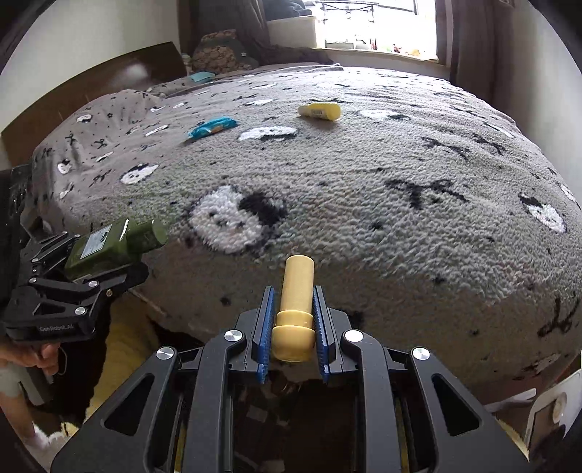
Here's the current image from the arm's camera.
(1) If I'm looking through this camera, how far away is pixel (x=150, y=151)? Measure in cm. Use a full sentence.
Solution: The distance between the lens and pixel (x=150, y=151) is 37.9 cm.
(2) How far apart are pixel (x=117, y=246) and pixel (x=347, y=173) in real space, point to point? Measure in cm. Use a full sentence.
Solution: Taking depth into account, pixel (x=117, y=246) and pixel (x=347, y=173) are 21.2 cm apart.
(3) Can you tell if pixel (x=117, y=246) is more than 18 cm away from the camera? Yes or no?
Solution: No.
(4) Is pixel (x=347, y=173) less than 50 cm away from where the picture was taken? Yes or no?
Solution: Yes.
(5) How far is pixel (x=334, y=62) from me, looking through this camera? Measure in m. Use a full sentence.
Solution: The estimated depth of pixel (x=334, y=62) from the camera is 1.283 m.
